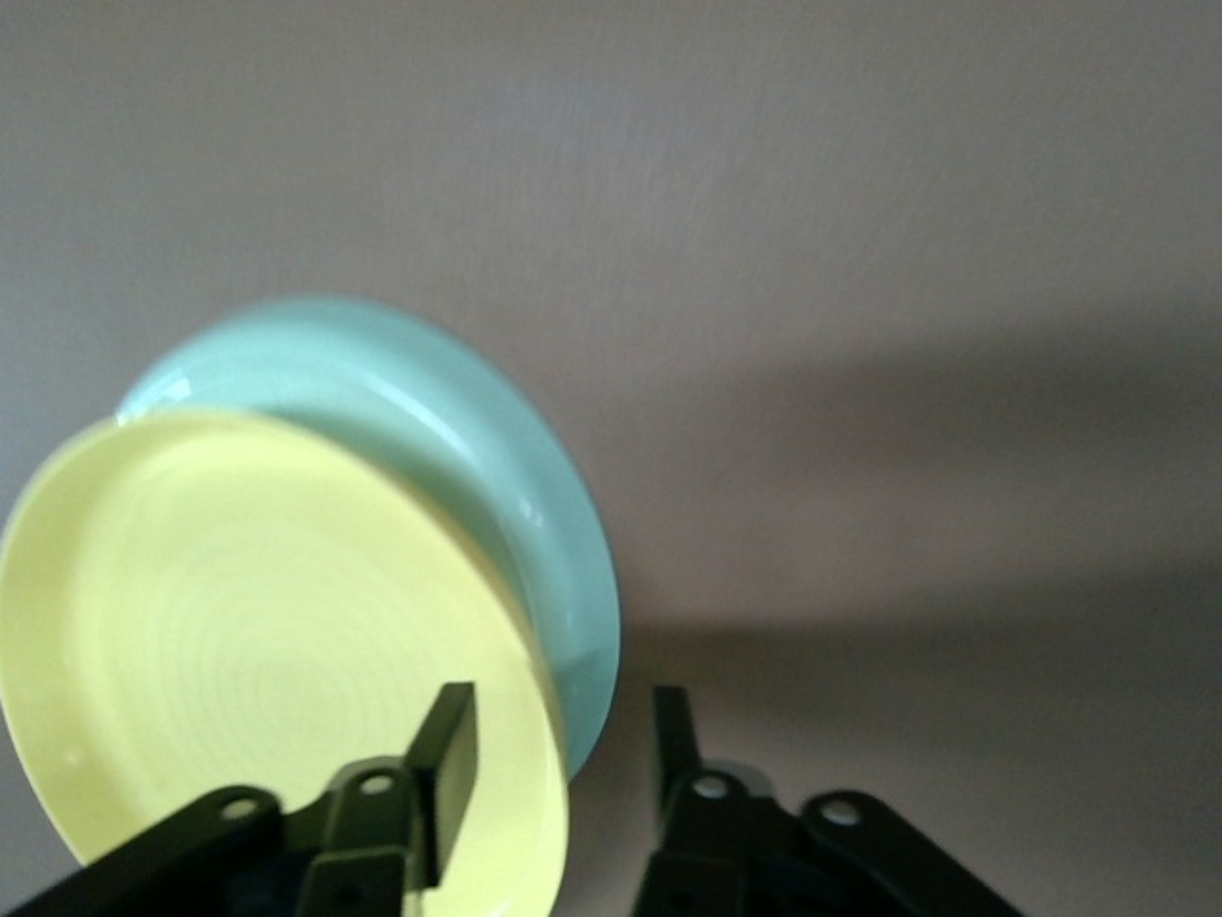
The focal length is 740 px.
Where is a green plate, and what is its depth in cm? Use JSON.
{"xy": [495, 480], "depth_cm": 20.3}
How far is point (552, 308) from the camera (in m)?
0.197
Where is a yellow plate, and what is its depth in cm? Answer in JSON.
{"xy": [251, 650], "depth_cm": 23.9}
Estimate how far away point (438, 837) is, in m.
0.129
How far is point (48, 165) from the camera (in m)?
0.234
